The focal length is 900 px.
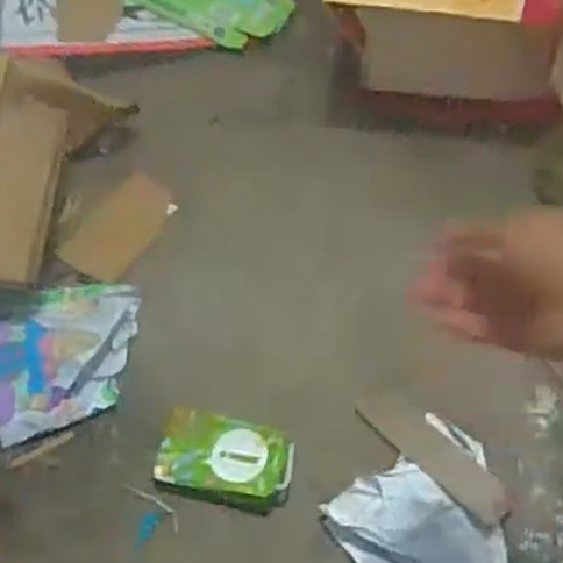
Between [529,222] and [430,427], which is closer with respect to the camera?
[529,222]

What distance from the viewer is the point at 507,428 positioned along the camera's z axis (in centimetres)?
77.6

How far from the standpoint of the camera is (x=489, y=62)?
89.5 cm

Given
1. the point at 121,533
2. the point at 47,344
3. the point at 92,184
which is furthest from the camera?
the point at 92,184

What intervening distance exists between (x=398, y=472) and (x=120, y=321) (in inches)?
11.72

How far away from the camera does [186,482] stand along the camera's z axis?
2.528 feet

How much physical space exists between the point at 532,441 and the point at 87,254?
46.9cm

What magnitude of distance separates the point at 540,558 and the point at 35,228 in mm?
536

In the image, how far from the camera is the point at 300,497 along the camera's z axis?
29.91 inches

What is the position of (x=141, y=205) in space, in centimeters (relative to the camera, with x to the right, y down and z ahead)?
(-14.4, -7.7, 94.3)

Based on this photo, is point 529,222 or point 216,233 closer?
point 529,222

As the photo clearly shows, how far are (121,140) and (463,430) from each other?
48.0cm

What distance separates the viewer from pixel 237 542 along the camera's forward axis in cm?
73.8

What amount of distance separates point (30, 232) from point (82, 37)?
0.289m

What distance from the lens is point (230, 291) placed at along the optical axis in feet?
2.673

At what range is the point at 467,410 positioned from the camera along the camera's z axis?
787mm

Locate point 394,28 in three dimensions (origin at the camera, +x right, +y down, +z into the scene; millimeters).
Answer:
(110, -243, 896)

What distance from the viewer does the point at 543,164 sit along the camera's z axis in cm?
88.4

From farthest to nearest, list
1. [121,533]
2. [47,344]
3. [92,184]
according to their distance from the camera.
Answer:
[92,184], [47,344], [121,533]

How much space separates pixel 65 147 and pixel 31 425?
10.90 inches

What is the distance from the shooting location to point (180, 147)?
3.182 feet

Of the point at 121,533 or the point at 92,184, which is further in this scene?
the point at 92,184

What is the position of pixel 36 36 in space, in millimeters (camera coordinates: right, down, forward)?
(-268, -266, 1024)
